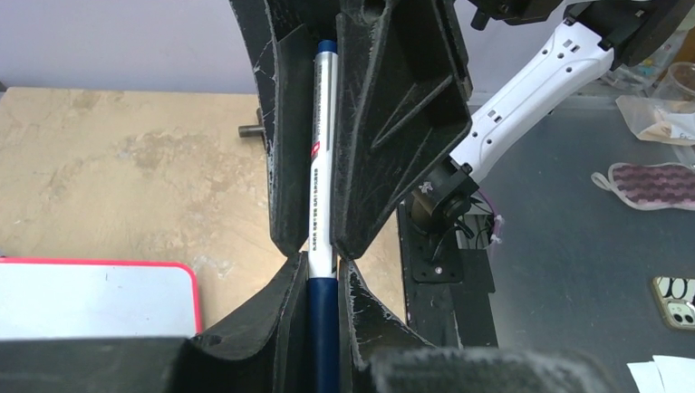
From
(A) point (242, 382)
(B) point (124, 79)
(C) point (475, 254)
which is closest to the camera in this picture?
(A) point (242, 382)

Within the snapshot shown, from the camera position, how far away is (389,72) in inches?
5.36

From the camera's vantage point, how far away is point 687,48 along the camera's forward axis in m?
0.742

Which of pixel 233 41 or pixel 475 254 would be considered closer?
pixel 475 254

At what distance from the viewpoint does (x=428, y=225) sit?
0.538 meters

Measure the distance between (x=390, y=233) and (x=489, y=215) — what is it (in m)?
0.151

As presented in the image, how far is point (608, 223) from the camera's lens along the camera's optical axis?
600mm

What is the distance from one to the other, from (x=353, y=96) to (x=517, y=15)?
0.169 metres

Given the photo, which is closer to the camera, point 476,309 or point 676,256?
point 476,309

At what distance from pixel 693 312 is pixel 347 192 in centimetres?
63.2

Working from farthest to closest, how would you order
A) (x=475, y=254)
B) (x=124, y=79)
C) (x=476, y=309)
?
(x=124, y=79) → (x=475, y=254) → (x=476, y=309)

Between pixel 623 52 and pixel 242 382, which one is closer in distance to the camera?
pixel 242 382

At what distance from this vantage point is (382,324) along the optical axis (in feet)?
0.279

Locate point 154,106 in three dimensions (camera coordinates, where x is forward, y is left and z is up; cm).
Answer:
(70.3, 35.0, 16.3)

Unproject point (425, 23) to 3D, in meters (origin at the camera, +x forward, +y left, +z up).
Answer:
(0.136, -0.027, 0.060)

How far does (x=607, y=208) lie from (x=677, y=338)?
20.1 centimetres

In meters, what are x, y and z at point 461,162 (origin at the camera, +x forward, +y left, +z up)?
(0.453, -0.133, 0.039)

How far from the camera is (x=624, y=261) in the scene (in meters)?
0.565

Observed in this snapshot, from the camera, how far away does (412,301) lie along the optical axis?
518 millimetres

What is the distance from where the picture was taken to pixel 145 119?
68.3 cm

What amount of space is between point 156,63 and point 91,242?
34.6 cm

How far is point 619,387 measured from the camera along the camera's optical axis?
1.535ft

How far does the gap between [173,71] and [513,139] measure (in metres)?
0.603
